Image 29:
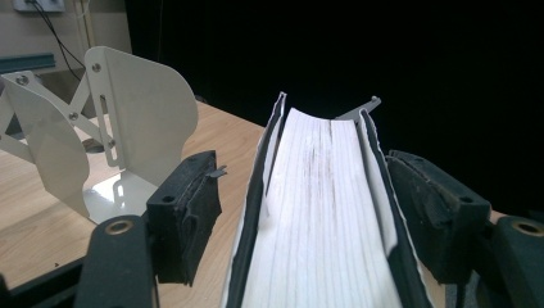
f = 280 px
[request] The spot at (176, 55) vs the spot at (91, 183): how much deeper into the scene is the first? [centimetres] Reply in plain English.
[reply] My estimate is 110.6 cm.
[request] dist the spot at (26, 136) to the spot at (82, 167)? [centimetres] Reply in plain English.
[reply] Close to 8.2 cm.
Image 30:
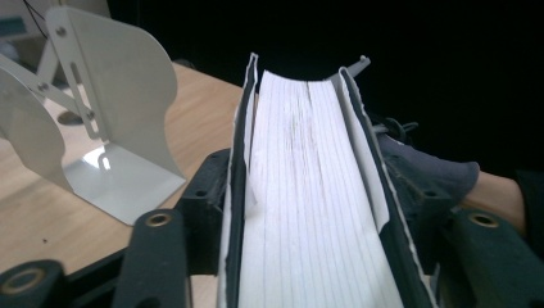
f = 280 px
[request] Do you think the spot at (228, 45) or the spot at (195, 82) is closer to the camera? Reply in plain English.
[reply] The spot at (195, 82), I think.
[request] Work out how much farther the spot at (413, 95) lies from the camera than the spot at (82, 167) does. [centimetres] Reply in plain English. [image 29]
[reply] 53.4 cm farther.
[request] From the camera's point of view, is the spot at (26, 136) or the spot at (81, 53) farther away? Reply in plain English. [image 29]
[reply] The spot at (81, 53), it's more distant.
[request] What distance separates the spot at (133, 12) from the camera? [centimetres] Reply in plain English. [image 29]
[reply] 125.9 cm or so.
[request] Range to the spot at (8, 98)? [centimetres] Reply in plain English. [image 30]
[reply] The depth is 22.7 cm.
